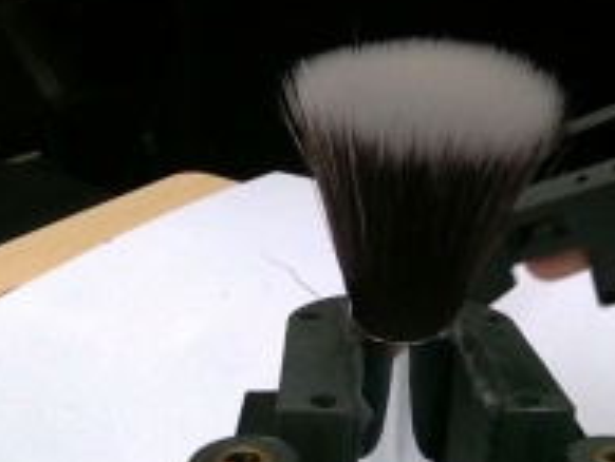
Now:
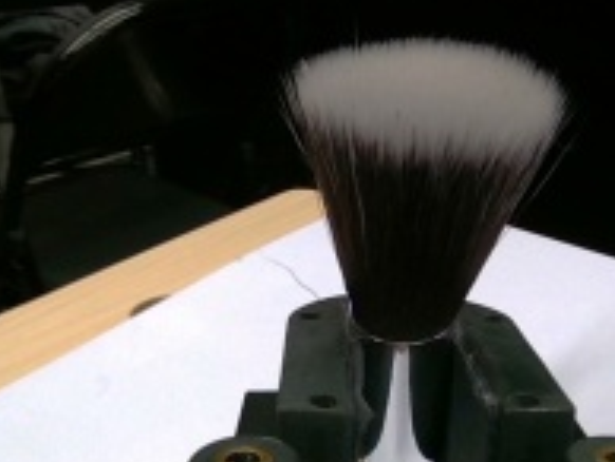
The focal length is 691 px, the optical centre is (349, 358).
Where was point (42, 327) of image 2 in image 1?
out of view
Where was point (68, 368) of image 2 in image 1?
out of view
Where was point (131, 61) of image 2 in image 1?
[13, 43]
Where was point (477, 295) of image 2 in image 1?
hidden
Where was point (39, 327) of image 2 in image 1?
out of view
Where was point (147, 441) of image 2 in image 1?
out of view
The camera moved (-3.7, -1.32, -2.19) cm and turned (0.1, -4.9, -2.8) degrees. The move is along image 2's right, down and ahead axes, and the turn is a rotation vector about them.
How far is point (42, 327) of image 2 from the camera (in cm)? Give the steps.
Same point in image 1: out of view, so can't triangulate
Depth ≈ 44.4 cm
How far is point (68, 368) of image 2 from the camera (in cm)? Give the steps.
Same point in image 1: out of view, so can't triangulate
Depth ≈ 37.8 cm
